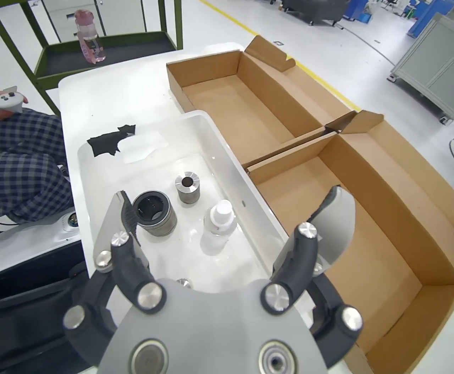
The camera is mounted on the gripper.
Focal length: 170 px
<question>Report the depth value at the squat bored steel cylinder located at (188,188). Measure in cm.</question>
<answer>26.2 centimetres</answer>
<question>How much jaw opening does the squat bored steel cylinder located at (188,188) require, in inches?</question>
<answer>1.4 inches</answer>
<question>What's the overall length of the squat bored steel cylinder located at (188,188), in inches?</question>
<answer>2.2 inches</answer>
